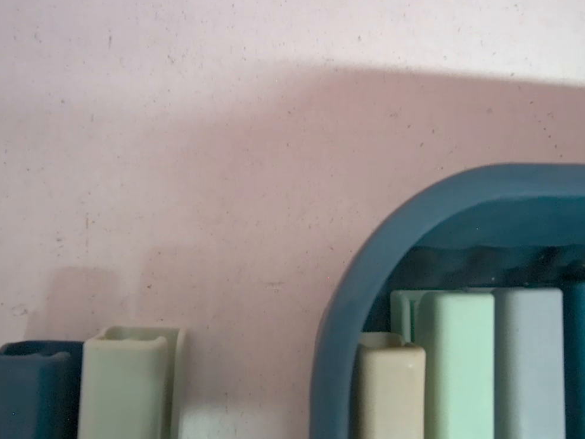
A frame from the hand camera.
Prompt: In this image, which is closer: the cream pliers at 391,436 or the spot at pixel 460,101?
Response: The cream pliers at 391,436

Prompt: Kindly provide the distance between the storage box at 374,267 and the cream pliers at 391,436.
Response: 5.3cm

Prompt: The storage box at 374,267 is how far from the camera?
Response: 8.7cm

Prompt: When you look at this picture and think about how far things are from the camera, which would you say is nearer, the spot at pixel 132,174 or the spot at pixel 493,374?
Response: The spot at pixel 493,374

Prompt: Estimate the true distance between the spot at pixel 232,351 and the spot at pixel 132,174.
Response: 6.9cm

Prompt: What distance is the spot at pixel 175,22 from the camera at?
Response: 15.7cm

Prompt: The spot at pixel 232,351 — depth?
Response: 14.3cm

